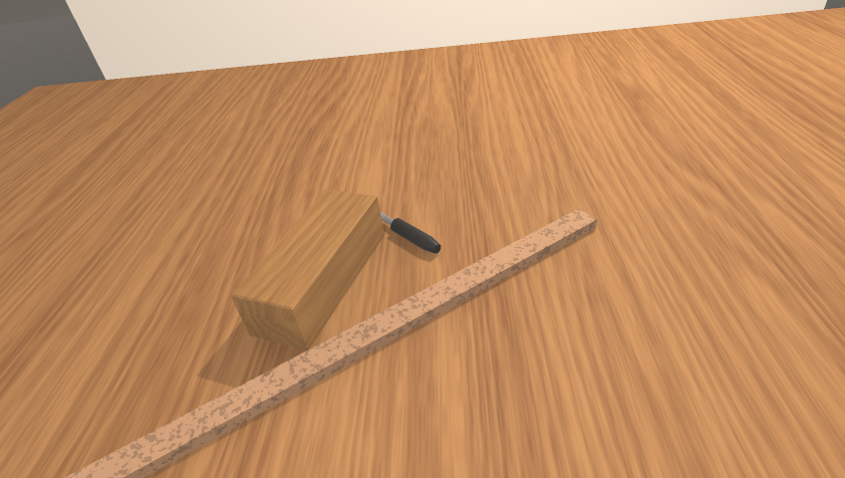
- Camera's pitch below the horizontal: 39°
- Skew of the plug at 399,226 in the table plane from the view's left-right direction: 47°
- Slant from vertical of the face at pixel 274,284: 90°
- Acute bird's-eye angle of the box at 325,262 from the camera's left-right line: 69°
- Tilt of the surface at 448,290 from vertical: 90°
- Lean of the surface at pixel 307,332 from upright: 0°
